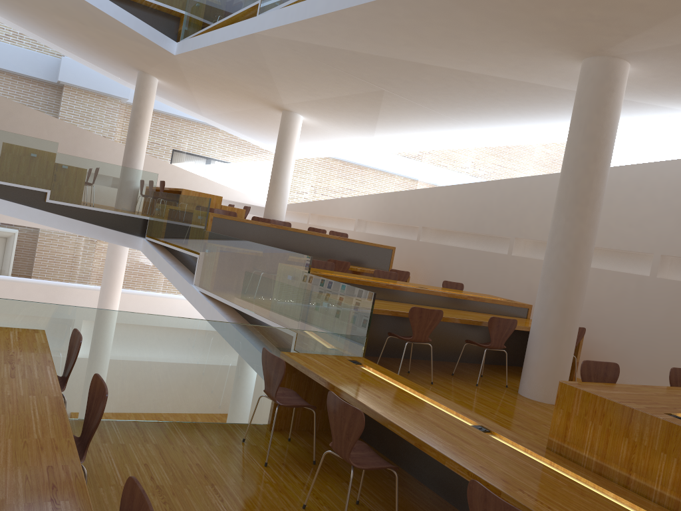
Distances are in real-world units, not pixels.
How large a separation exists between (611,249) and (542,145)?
6.43ft

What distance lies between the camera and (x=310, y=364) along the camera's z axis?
14.0 ft

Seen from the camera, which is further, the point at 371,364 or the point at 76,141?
the point at 76,141

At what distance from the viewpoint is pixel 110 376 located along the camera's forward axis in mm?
4075

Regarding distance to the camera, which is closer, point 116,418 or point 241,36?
point 116,418

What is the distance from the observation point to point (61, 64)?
13443mm

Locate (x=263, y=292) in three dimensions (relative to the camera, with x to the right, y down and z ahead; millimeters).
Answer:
(-844, 406, 6484)

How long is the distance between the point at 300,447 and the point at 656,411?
2377mm

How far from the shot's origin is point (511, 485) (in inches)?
102

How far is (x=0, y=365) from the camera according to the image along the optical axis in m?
2.95

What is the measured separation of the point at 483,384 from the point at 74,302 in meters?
11.2

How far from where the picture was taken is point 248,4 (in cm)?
792

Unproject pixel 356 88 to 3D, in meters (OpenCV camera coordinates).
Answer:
(0.24, -2.48, 8.79)

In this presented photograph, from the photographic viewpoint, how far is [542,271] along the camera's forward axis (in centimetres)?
570

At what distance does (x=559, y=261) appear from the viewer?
5.52 metres

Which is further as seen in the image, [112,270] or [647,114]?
[112,270]

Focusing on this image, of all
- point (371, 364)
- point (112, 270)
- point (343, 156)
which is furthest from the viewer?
point (343, 156)

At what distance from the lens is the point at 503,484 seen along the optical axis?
2.59 metres

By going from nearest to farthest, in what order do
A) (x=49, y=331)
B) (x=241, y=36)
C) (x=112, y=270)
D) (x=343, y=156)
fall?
1. (x=49, y=331)
2. (x=241, y=36)
3. (x=112, y=270)
4. (x=343, y=156)

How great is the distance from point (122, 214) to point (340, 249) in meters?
3.82

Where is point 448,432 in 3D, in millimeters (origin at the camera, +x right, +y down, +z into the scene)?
(587, 963, 3205)

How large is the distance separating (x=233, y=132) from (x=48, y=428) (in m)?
14.0

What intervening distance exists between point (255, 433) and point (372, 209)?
7965mm
